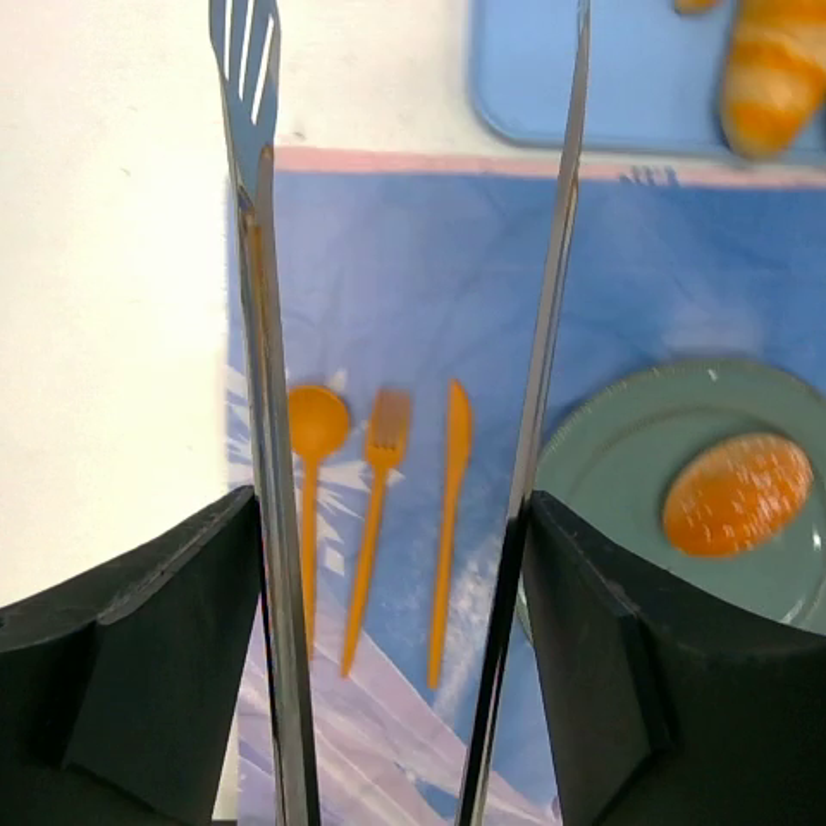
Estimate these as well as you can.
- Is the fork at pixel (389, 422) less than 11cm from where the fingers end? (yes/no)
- No
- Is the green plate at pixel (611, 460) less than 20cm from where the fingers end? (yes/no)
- No
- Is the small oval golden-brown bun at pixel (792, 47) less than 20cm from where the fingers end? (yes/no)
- No
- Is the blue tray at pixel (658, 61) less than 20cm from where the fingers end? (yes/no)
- No
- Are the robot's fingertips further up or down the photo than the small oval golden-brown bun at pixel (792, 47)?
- Down
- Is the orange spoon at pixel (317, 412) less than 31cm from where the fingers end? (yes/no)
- Yes
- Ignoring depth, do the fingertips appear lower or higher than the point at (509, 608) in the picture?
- Higher
